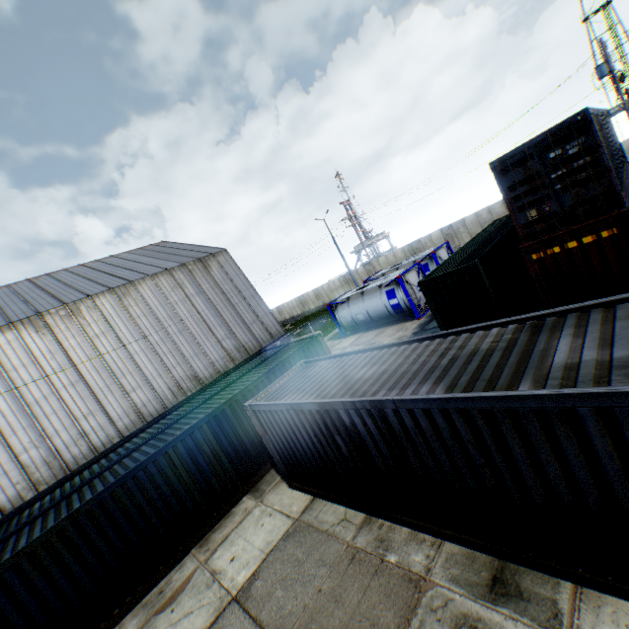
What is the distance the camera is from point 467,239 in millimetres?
31650

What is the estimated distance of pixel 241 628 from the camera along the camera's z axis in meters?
6.16

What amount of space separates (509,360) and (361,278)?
125ft

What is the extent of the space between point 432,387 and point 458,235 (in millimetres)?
31124

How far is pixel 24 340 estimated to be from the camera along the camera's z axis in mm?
19241

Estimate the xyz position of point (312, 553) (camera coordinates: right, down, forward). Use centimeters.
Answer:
(-4, 530, 700)

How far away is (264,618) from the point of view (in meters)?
6.12

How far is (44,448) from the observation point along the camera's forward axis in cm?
1763

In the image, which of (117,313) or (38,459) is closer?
(38,459)

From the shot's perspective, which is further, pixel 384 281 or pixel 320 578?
pixel 384 281

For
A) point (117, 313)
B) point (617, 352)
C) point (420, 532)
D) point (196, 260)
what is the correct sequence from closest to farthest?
point (617, 352) → point (420, 532) → point (117, 313) → point (196, 260)

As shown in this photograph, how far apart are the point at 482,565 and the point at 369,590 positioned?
2.00m

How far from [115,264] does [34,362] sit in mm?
13527

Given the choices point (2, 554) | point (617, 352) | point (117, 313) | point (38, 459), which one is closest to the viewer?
point (617, 352)

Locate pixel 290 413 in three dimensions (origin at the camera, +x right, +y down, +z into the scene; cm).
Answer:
(-57, 241, 772)

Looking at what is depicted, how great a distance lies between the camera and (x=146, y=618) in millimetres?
7625

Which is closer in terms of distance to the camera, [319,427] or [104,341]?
[319,427]

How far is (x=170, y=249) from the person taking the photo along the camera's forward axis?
32704 millimetres

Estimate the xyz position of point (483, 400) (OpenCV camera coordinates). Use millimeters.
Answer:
(2201, 1120, 4106)

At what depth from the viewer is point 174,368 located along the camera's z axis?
22782 millimetres

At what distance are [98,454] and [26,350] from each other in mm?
7700

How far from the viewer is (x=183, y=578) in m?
8.32

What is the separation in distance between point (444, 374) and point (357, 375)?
2.29 metres
